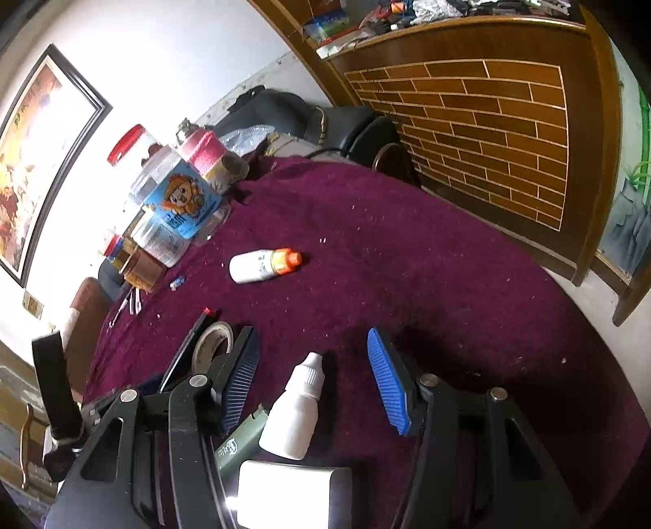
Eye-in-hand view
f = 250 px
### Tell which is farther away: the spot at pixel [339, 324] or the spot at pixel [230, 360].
The spot at pixel [339, 324].

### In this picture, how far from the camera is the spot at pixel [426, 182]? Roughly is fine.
1016 millimetres.

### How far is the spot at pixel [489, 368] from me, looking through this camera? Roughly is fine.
85 millimetres.

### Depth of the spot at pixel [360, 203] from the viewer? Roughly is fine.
183 millimetres.

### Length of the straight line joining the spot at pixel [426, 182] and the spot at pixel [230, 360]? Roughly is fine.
1157 millimetres.

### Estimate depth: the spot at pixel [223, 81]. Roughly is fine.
1165 millimetres.

